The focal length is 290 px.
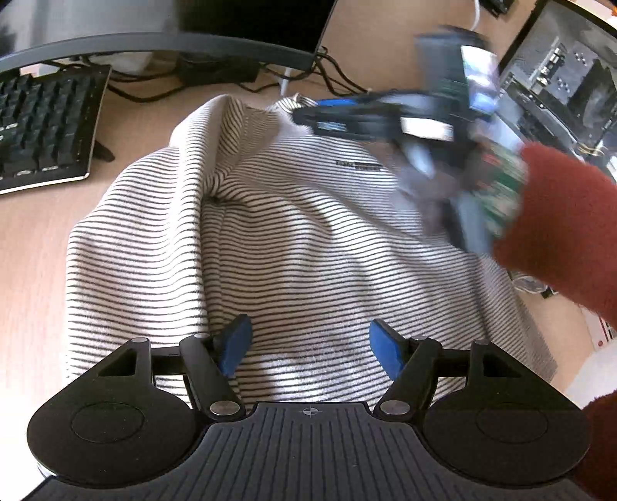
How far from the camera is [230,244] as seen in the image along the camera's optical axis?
0.590ft

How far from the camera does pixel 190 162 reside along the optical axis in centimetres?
17.3

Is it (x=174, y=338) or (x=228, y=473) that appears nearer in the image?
(x=228, y=473)

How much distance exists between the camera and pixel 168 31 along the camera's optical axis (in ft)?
0.501

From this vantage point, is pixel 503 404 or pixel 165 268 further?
pixel 165 268

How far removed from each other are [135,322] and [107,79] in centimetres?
23.1

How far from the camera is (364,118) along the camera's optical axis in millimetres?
210

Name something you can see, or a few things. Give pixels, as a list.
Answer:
- red sleeve (567,219)
- wooden desk (30,246)
- black keyboard (42,130)
- open computer case (560,78)

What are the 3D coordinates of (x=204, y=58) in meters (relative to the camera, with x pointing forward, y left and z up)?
(0.290, 0.137, 0.255)

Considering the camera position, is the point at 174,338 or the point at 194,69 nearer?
the point at 174,338

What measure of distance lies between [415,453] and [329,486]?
0.061ft

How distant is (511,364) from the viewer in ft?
0.228

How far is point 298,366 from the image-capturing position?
156mm

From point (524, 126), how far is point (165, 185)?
0.509 meters

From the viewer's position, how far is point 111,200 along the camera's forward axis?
0.465ft

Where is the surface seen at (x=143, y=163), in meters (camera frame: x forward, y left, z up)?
(0.162, 0.111, 0.061)

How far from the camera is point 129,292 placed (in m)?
0.134

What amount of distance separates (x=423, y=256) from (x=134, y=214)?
217 mm
